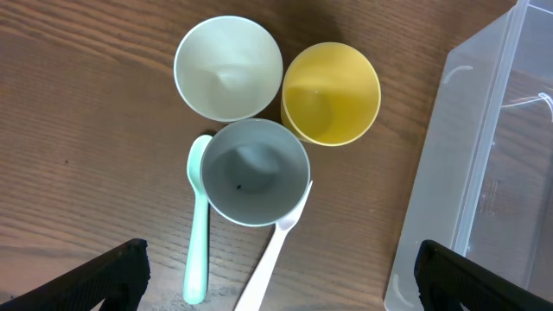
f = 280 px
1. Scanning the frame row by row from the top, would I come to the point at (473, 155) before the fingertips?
yes
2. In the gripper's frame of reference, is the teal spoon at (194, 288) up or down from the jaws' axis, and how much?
down by 158 mm
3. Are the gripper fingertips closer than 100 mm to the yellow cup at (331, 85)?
no
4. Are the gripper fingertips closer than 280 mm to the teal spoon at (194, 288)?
yes
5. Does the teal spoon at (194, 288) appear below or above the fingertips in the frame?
below
